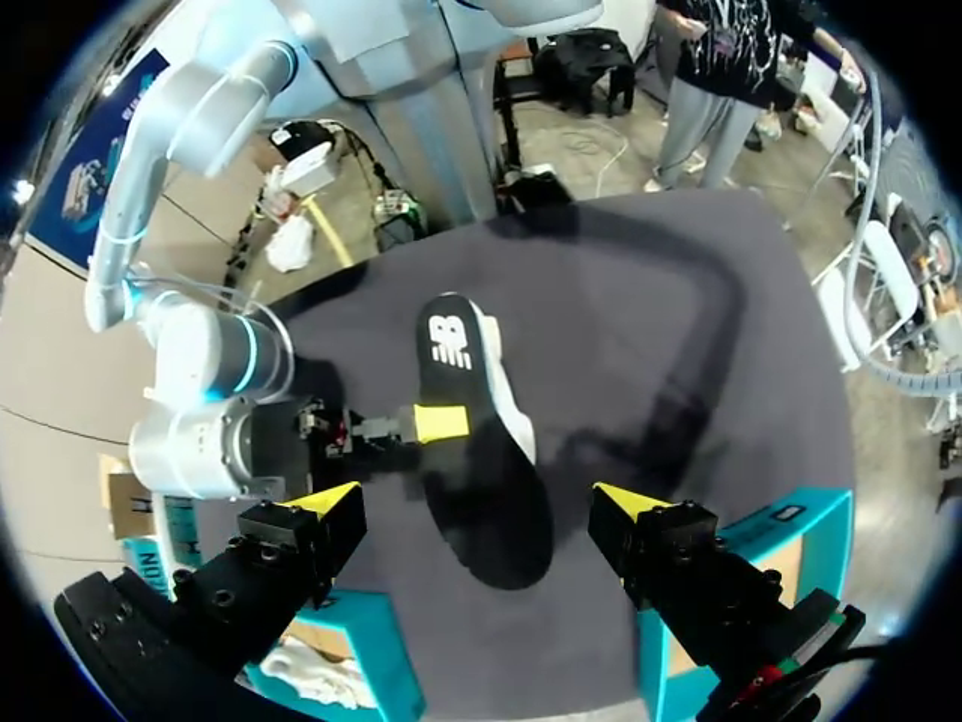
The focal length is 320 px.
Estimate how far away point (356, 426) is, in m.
0.221
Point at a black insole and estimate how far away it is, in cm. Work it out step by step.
Pixel: (486, 495)
Opposite edges: (420, 466), (509, 431)
Span in pixels = √((509 − 420)² + (466 − 431)²) = 96 px
Actual span ≈ 7.3 cm
Depth = focal length × actual span / span in pixels = 320 × 7.3 / 96 = 24.3 cm
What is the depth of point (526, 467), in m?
0.228
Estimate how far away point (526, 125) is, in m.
1.657
